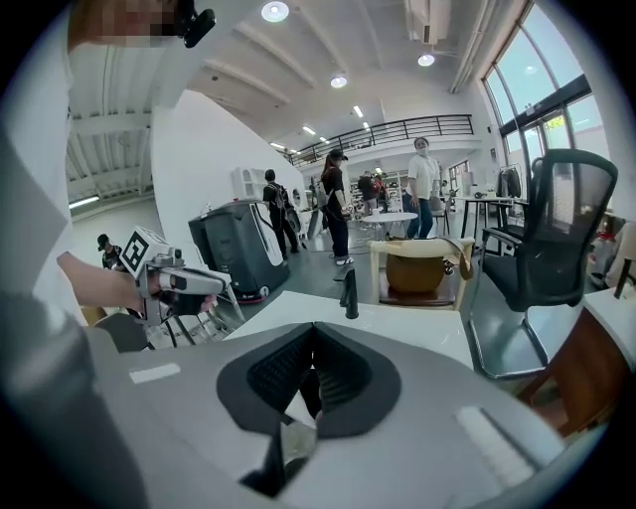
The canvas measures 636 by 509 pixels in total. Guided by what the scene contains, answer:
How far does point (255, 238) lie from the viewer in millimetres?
1607

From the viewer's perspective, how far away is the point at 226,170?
2512 mm

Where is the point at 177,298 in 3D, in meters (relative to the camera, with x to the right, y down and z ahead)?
(-0.219, 0.078, 0.184)

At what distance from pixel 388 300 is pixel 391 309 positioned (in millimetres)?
142

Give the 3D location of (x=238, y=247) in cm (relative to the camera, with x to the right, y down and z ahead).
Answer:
(-78.2, -2.7, 146.5)

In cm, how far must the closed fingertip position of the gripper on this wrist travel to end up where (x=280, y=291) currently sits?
172.7

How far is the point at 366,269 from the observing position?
1962 millimetres

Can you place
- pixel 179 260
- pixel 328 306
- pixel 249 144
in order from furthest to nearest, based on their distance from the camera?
pixel 249 144, pixel 328 306, pixel 179 260

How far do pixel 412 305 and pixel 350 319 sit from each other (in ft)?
0.964

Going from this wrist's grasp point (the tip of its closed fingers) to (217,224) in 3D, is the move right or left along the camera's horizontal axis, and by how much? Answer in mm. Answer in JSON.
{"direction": "left", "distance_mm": 1014}

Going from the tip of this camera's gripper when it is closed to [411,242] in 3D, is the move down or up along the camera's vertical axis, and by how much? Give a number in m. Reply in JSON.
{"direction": "up", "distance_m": 0.078}

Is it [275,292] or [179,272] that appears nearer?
[179,272]

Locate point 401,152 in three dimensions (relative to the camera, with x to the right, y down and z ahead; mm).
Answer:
(3019, -3353, 4239)

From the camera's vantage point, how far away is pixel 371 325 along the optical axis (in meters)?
0.435

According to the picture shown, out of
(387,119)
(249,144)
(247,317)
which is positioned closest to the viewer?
(247,317)

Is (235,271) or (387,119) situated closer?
(235,271)

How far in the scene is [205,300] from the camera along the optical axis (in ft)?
0.722

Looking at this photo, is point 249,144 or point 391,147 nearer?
point 249,144

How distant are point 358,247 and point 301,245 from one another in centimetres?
123.6

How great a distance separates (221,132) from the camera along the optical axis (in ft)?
7.552

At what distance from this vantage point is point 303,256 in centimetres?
283.0

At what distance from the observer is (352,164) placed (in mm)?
5168

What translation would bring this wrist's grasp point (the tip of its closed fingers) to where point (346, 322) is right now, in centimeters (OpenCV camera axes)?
(11.4, 19.3, 36.6)

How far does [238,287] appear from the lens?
155.1 centimetres

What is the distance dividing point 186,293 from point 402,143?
6.264 m

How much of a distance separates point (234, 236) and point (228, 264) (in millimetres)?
336

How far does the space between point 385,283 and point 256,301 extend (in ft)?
4.442
